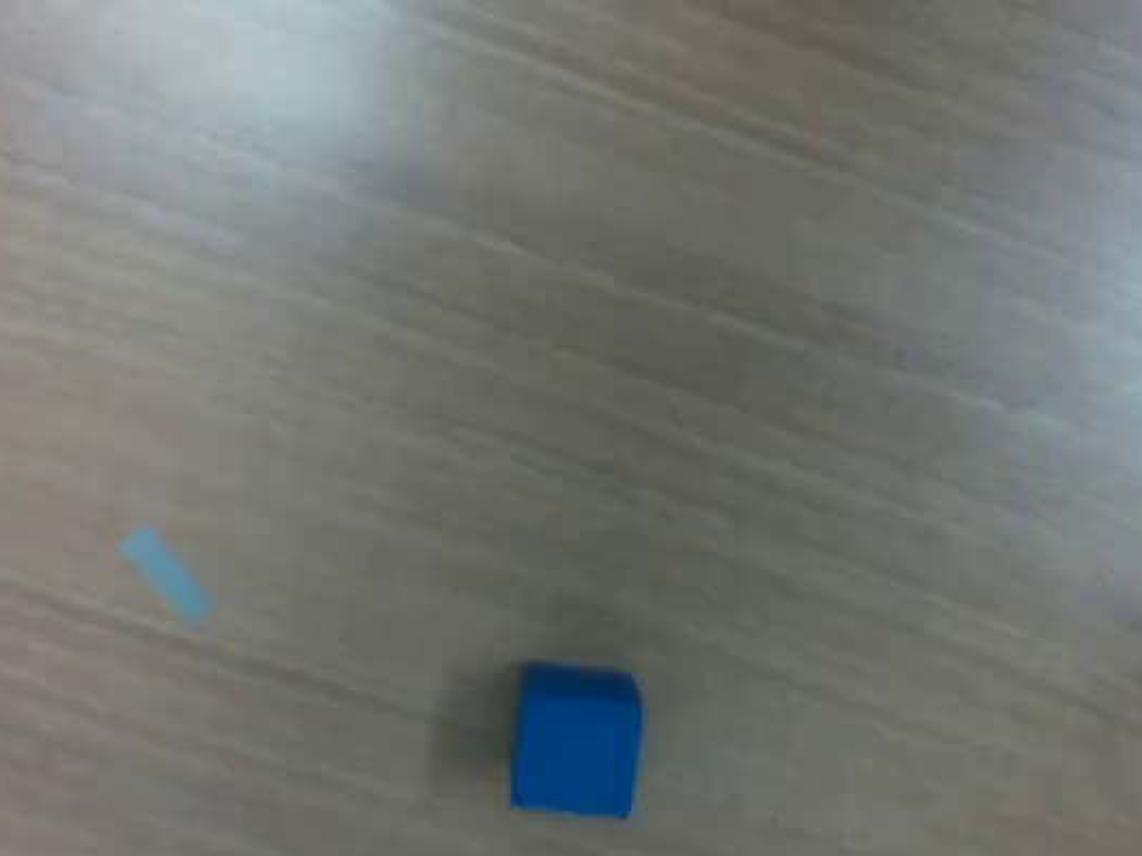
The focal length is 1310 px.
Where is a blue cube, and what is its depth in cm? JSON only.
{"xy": [576, 760], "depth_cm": 27.6}
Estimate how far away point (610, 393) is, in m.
0.290
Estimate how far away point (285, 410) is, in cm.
28.9
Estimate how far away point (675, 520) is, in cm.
29.5
